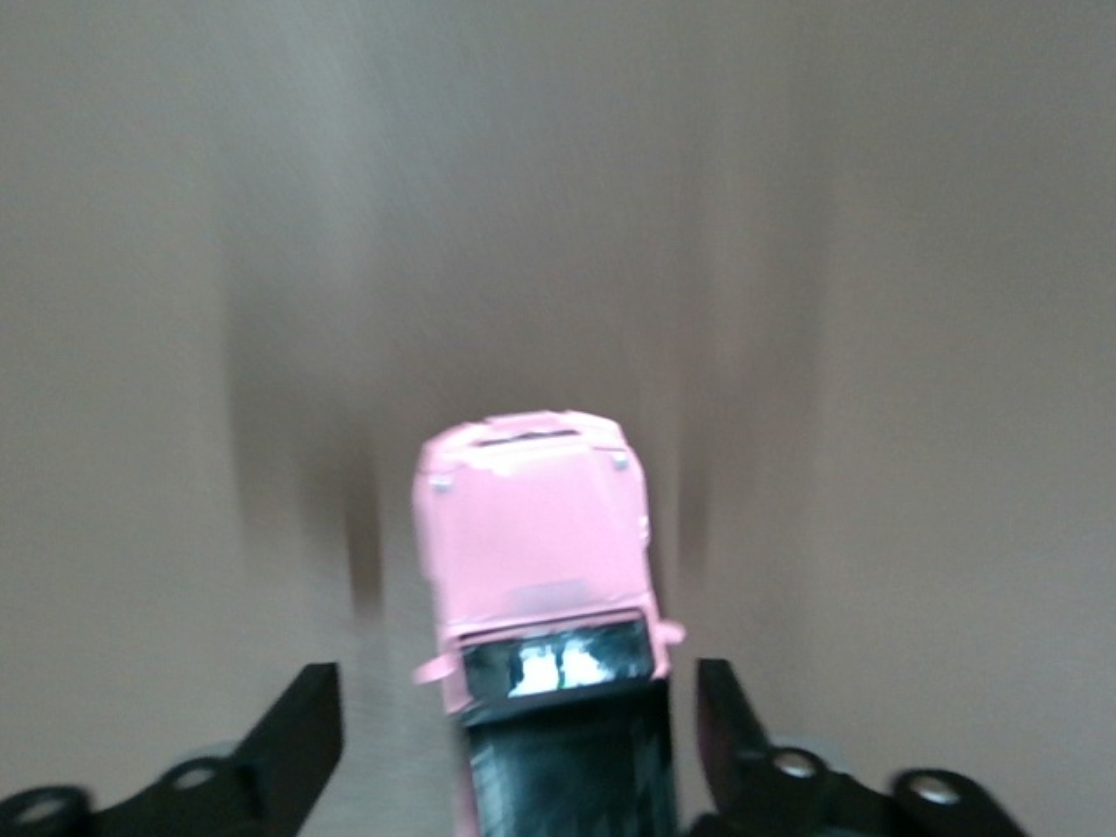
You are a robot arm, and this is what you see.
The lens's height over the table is 7 inches.
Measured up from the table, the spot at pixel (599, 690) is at 2 inches.
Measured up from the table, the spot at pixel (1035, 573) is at 0 inches.
